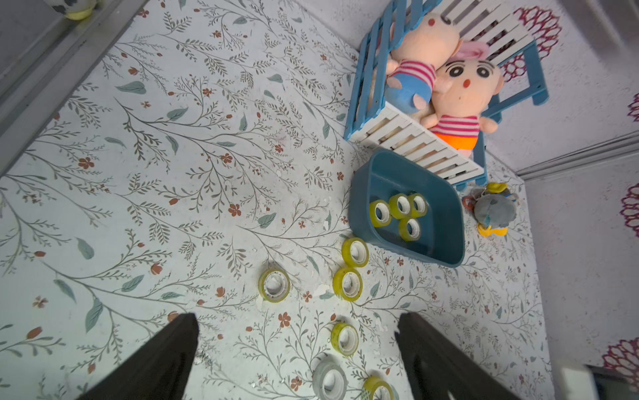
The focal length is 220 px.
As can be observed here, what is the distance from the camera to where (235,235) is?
0.317 metres

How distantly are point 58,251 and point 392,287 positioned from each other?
0.475 meters

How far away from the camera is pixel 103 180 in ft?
0.880

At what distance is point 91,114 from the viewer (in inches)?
11.05

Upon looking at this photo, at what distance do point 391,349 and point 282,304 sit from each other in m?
0.214

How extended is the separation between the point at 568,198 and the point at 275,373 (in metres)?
1.030

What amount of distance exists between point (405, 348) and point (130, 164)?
339 millimetres

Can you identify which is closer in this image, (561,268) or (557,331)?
(557,331)

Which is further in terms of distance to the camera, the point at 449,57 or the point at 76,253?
the point at 449,57

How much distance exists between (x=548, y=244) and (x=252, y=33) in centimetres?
103.9

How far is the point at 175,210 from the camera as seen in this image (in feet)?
0.962

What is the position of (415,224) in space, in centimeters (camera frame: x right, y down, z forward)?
(23.2, 5.2, 46.4)

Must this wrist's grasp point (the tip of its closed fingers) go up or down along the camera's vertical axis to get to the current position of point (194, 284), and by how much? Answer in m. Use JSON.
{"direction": "down", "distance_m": 0.051}

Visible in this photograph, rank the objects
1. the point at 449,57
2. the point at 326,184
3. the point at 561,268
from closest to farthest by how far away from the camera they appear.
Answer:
the point at 326,184 < the point at 449,57 < the point at 561,268

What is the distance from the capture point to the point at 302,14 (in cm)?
48.3

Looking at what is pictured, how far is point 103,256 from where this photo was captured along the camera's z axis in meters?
0.252

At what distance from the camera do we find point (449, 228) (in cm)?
48.0

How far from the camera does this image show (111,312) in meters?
0.244

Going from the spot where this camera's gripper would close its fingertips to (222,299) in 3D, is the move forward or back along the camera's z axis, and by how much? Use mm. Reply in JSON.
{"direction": "forward", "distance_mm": 196}

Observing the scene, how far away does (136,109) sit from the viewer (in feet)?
0.994

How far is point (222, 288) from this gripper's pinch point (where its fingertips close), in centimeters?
23.4

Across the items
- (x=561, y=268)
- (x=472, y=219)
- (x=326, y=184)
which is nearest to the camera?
(x=326, y=184)

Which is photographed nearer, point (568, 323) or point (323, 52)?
point (323, 52)

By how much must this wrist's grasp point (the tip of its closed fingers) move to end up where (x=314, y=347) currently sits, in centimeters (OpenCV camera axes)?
(1.5, 15.4, 23.2)

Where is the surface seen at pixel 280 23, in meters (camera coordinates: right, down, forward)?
(-0.048, -0.327, 0.448)

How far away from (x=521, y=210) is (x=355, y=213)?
0.725m

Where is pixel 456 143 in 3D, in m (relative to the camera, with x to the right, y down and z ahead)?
(0.315, -0.106, 0.461)
